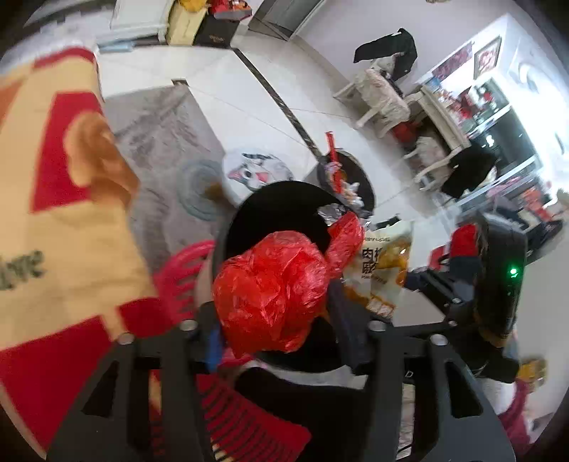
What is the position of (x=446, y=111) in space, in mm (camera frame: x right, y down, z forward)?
(1629, -1197, 1463)

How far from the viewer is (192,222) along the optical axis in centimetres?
64.4

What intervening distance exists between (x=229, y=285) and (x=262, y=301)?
0.01m

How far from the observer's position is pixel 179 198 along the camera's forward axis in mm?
649

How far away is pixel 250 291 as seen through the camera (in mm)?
87

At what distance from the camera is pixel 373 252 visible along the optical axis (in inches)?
7.40

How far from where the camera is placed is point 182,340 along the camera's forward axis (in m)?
0.07

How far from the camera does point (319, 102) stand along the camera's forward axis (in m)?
1.54

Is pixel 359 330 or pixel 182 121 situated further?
pixel 182 121

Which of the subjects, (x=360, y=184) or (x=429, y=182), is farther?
(x=429, y=182)

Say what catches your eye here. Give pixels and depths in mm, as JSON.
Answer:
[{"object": "wrapper", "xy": [383, 262], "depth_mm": 184}, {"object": "cat-print mat", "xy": [256, 170], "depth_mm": 646}, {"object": "crumpled red plastic bag", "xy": [274, 295], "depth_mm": 91}]

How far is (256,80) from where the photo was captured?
120.4cm

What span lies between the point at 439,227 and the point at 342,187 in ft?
6.59

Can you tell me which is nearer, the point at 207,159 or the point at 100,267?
the point at 100,267

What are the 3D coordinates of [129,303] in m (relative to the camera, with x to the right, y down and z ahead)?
(-0.094, 0.044, 0.107)

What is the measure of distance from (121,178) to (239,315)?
15.1cm

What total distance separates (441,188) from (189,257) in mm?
2419

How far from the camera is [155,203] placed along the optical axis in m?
0.60
